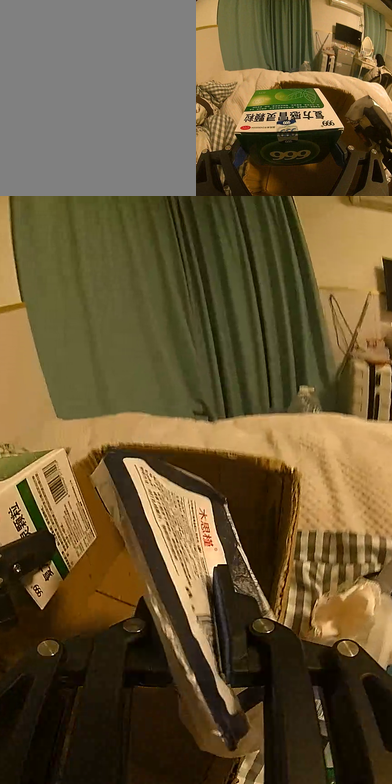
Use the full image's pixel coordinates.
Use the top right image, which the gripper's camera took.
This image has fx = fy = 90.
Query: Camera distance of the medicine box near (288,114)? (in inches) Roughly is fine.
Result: 3
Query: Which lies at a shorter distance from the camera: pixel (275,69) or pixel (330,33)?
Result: pixel (330,33)
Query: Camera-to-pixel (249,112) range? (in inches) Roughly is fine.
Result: 3
